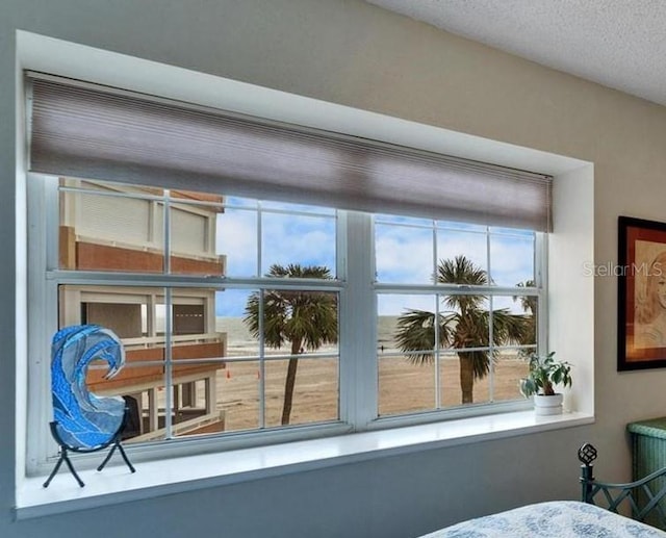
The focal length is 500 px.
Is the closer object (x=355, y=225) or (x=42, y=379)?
(x=42, y=379)

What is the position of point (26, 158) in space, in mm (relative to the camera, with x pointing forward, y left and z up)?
(1596, 984, 354)

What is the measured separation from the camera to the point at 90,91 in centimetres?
170

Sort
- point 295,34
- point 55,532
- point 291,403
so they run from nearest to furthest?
point 55,532
point 295,34
point 291,403

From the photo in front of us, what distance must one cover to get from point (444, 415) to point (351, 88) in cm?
161

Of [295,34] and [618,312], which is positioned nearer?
[295,34]

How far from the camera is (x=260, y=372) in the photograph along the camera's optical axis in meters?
2.08

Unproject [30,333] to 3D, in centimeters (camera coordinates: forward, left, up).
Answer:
(165, 100, -21)

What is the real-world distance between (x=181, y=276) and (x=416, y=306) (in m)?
1.16

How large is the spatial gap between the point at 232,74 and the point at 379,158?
0.82 meters

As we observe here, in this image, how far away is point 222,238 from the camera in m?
2.04

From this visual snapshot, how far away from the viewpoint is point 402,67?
6.74ft

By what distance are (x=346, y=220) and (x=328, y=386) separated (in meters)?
0.76

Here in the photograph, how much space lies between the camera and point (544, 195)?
110 inches

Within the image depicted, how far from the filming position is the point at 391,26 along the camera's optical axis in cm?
203

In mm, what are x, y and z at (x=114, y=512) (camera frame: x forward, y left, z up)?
(1533, 673, -751)

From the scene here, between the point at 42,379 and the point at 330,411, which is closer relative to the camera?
the point at 42,379

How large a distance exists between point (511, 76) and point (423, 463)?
1817mm

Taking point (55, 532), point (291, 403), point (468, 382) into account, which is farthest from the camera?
point (468, 382)

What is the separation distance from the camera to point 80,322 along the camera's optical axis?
176 centimetres

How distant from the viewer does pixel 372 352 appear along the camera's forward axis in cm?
230

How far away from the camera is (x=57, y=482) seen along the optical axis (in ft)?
5.26

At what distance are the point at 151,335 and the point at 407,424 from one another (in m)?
1.25
